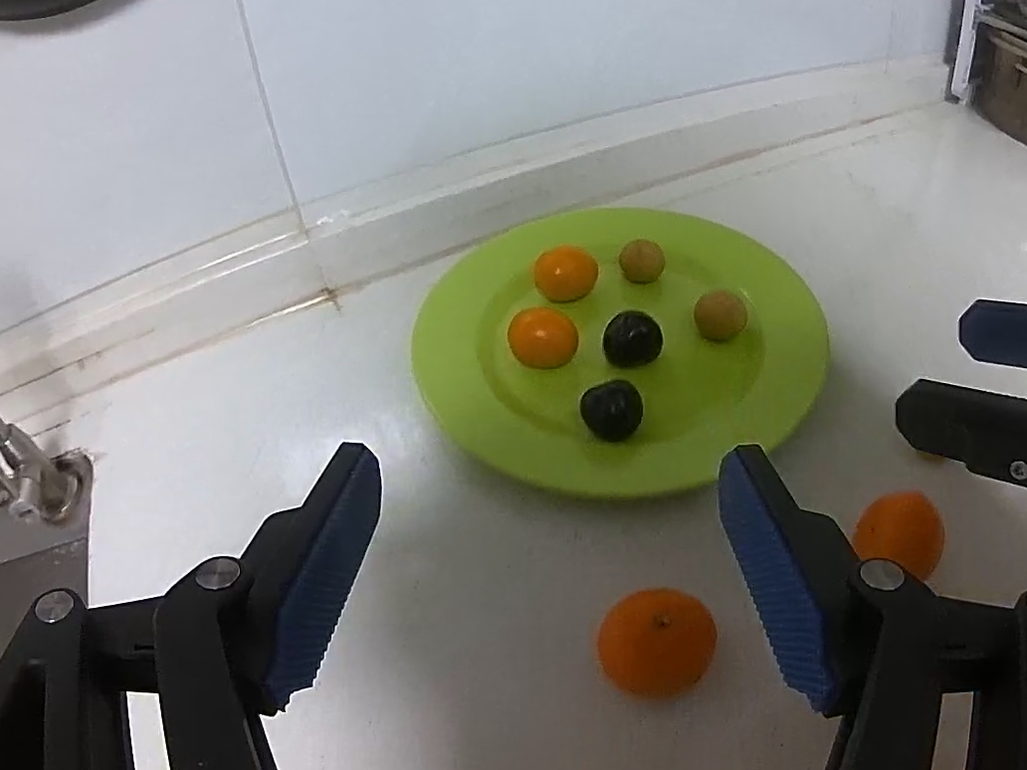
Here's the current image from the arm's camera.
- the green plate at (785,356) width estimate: 9 inches
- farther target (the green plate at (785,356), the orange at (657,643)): the green plate
